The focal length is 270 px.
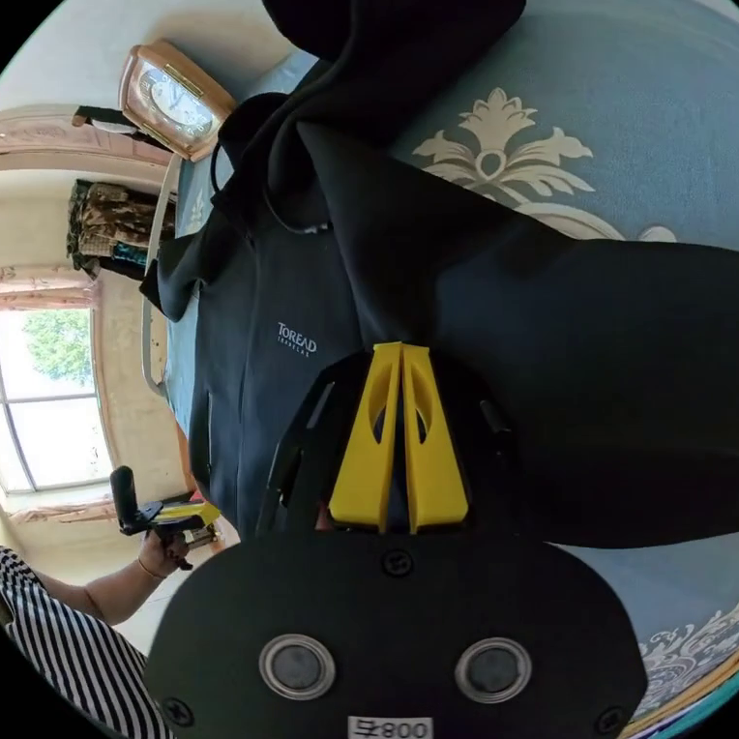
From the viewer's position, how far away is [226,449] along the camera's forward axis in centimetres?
38.9

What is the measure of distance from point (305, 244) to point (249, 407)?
7.60 inches

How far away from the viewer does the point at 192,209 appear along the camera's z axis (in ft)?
1.66

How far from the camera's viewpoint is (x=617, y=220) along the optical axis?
0.270 ft

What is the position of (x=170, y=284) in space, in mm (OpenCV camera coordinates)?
(-336, -133, 377)

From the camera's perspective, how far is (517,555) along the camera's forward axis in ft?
0.14

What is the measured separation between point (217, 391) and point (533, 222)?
437mm

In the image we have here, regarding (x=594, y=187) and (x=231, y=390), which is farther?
(x=231, y=390)

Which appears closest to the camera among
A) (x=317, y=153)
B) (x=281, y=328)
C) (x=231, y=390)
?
(x=317, y=153)

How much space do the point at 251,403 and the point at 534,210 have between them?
0.32 metres

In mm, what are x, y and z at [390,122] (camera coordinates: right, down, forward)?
(9, -170, 140)

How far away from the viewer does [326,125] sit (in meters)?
0.13

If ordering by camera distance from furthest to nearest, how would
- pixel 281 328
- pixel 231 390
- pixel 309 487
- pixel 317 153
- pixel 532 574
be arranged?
1. pixel 231 390
2. pixel 281 328
3. pixel 317 153
4. pixel 309 487
5. pixel 532 574

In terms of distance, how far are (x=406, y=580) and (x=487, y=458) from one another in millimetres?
40

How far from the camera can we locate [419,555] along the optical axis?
4.7cm

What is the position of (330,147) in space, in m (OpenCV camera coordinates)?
(-0.028, -0.132, 0.130)

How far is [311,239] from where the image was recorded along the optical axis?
8.31 inches

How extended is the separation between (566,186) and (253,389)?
0.32 metres

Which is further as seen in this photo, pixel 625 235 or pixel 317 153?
pixel 317 153

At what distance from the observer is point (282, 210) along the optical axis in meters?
0.22

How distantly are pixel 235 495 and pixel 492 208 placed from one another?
48.0 cm

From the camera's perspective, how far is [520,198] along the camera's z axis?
11.2 centimetres

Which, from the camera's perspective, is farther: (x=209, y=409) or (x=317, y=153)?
(x=209, y=409)
